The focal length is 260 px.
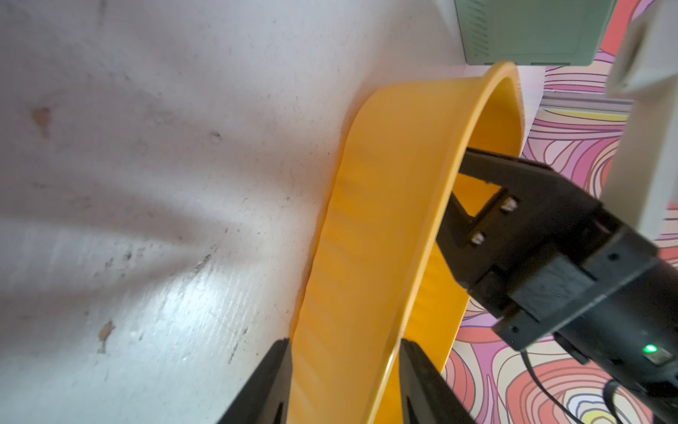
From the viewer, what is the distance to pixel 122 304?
0.280 feet

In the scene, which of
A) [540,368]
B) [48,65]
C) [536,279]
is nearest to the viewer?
[48,65]

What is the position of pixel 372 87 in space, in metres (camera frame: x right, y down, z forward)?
(0.019, -0.065, 0.144)

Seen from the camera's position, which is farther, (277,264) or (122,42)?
(277,264)

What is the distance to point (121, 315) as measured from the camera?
8.6 cm

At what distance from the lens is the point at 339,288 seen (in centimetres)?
12.7

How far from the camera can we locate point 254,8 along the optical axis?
0.285ft

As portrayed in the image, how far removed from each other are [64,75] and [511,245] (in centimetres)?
17.3

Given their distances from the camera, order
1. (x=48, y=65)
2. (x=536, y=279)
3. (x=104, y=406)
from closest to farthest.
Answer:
(x=48, y=65)
(x=104, y=406)
(x=536, y=279)

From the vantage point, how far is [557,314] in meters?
0.12

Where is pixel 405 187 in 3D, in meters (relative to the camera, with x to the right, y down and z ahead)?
(0.027, -0.009, 0.104)

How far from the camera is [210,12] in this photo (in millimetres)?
78

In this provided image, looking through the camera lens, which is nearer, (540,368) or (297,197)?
(297,197)

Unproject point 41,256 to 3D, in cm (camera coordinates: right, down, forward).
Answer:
(-7.7, 1.1, 6.8)

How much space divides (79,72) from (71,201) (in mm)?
31

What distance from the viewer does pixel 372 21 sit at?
128 mm

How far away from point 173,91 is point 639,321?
8.30 inches

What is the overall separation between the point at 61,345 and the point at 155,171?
0.05 meters

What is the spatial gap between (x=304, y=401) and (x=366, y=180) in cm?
11.4

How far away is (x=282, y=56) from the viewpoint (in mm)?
99

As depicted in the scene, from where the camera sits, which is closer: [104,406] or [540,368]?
[104,406]

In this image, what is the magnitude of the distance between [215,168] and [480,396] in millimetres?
908

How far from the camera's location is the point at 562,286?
0.366 ft
